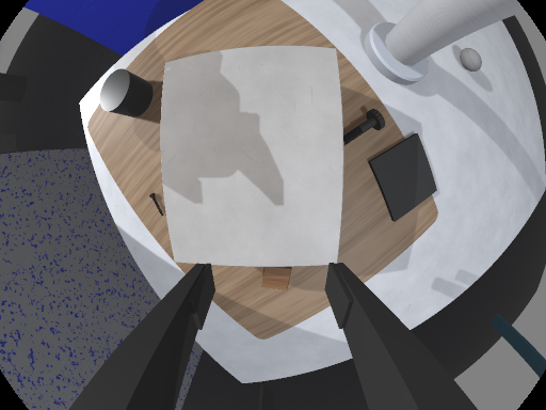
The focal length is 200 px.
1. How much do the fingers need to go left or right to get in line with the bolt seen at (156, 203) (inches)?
left 5.5 in
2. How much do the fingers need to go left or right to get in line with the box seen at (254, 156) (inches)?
left 0.4 in
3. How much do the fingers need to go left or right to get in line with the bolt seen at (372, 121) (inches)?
right 4.2 in
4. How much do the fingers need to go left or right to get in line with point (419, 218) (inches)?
right 7.9 in
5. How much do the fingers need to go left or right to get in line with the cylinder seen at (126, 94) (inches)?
left 6.0 in
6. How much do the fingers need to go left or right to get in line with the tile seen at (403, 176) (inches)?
right 6.2 in
